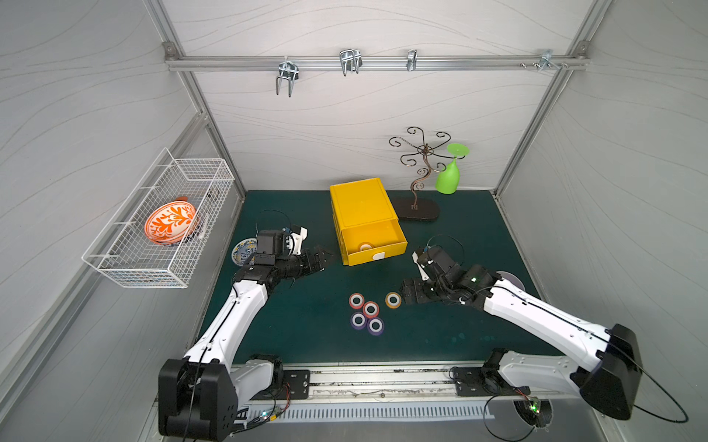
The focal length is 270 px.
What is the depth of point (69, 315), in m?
0.497
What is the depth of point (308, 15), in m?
0.749
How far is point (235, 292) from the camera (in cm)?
53.5
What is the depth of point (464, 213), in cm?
115.8
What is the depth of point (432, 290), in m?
0.659
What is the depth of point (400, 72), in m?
0.828
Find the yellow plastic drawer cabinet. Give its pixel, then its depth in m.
(367, 223), 0.825 m
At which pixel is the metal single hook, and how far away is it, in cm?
(411, 63), 79.6 cm
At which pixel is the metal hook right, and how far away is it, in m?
(545, 59), 0.784 m
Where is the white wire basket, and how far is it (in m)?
(162, 232), 0.664 m
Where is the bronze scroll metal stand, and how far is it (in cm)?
(415, 206), 116.2 cm
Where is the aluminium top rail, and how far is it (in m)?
(177, 63), 0.793 m
